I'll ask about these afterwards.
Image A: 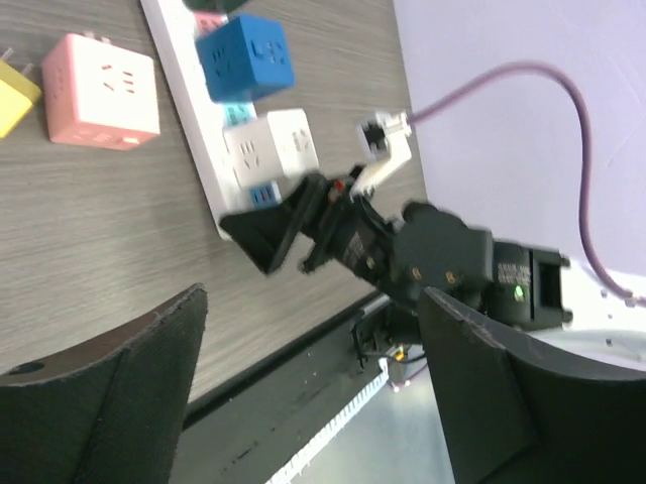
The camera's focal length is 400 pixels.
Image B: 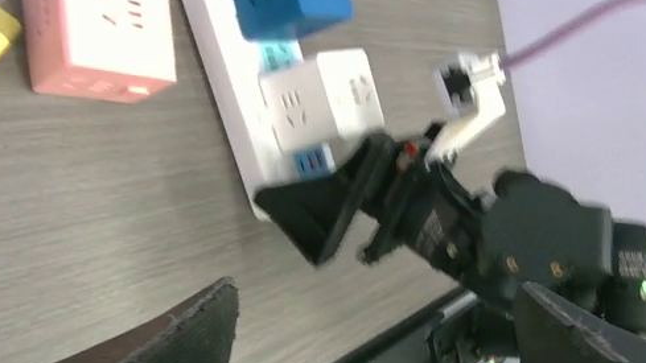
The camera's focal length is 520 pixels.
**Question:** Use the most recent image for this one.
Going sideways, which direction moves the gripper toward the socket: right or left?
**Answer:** left

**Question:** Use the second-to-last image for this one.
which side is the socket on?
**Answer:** left

